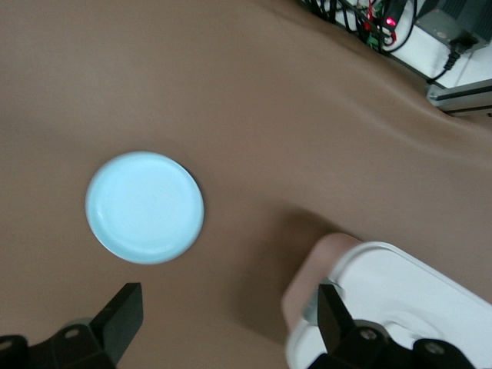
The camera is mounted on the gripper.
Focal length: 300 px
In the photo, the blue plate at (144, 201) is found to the left of the gripper.
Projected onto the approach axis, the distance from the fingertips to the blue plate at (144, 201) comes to 342 millimetres.
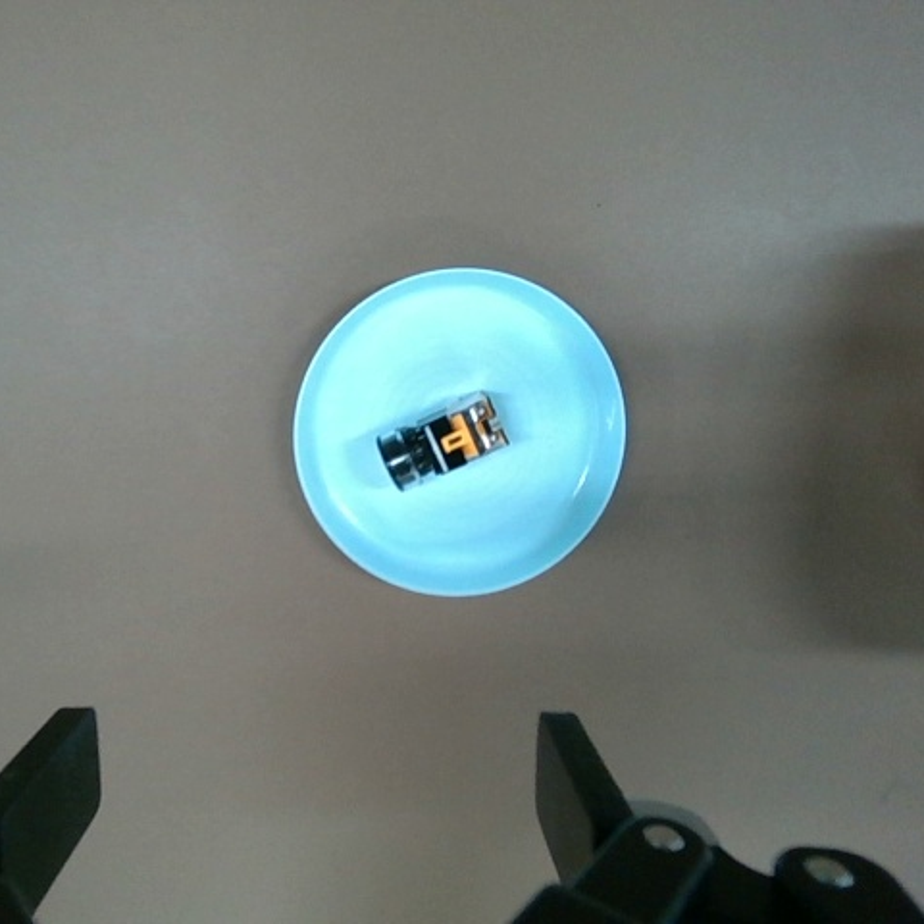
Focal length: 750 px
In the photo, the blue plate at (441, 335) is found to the right of the gripper.
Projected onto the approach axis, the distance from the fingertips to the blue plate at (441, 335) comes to 268 millimetres.
